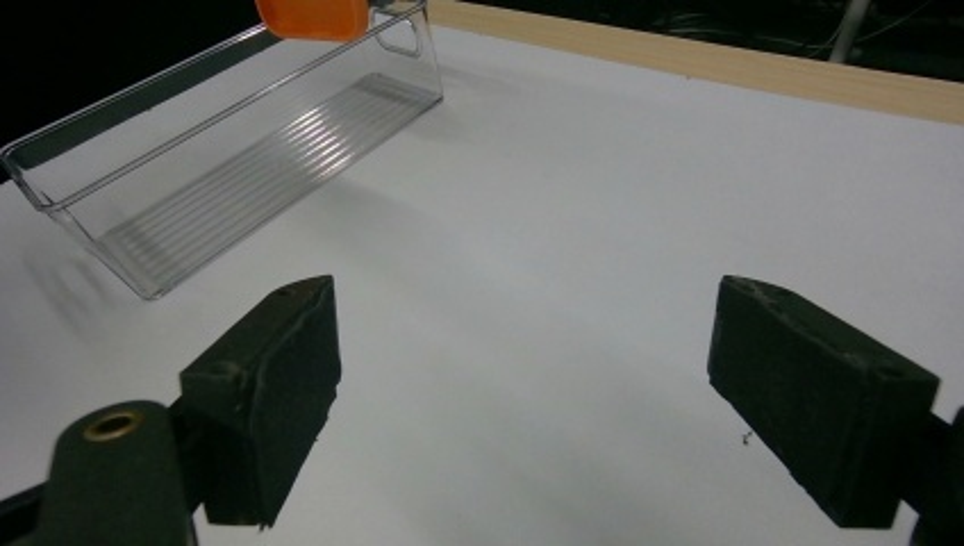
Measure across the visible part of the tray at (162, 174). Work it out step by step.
Real span ≈ 25.4 cm
Edges: (66, 228), (433, 54)
Apparent span = sqrt((433 - 66)^2 + (228 - 54)^2) = 406 px
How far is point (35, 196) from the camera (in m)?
0.24
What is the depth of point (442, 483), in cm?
18.9
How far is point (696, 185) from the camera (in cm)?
27.9
